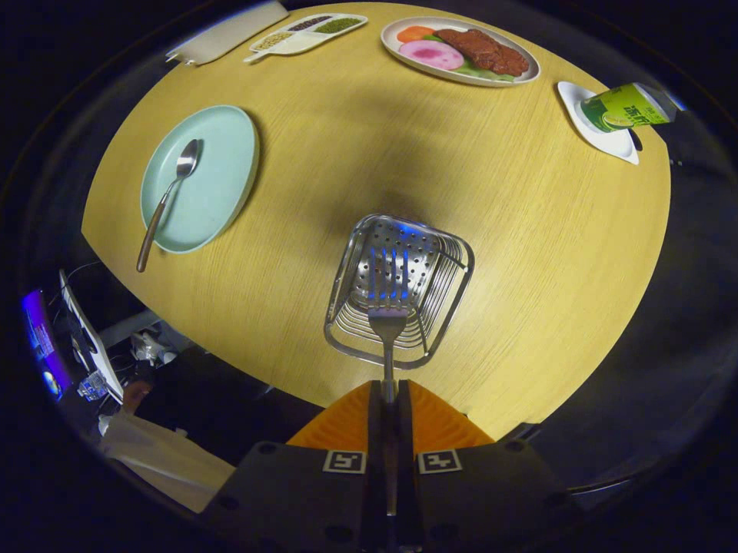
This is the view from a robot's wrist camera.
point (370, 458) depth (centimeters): 6.4
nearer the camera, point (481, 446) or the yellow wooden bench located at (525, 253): point (481, 446)
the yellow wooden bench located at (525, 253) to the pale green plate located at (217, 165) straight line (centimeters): 36.2
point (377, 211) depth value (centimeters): 23.4
